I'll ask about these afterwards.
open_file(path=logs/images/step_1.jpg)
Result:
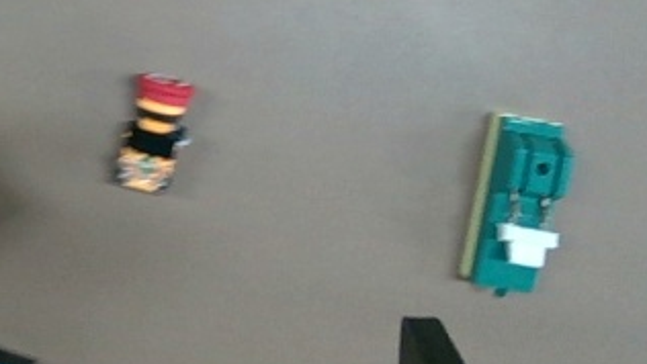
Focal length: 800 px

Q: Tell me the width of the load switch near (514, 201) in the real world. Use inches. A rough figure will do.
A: 2 in.
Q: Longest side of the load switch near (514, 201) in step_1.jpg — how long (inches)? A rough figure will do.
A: 5 in.
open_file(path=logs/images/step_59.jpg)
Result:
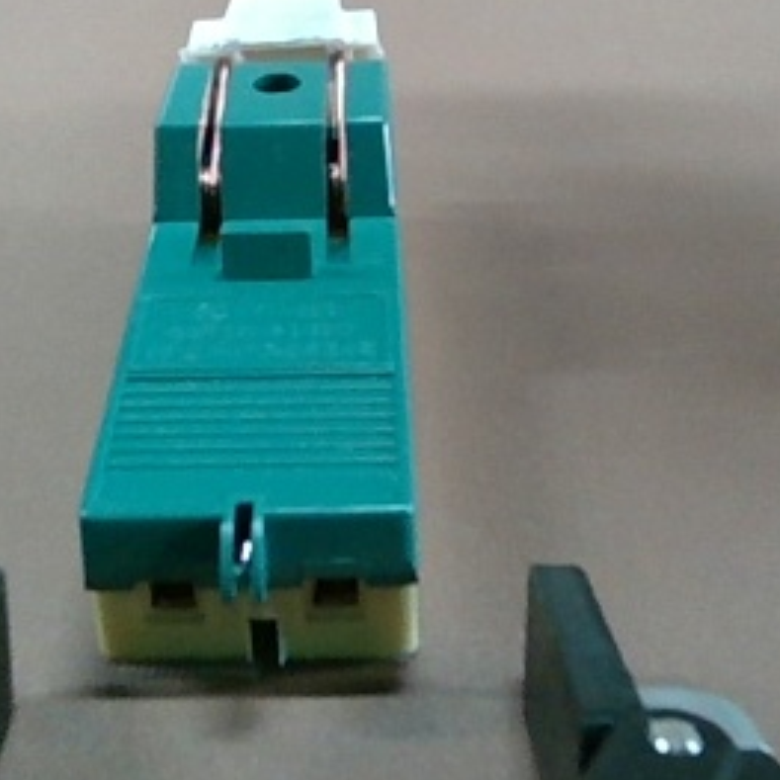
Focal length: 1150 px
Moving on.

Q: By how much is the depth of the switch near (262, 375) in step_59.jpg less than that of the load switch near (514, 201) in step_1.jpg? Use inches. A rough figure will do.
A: 14 in.
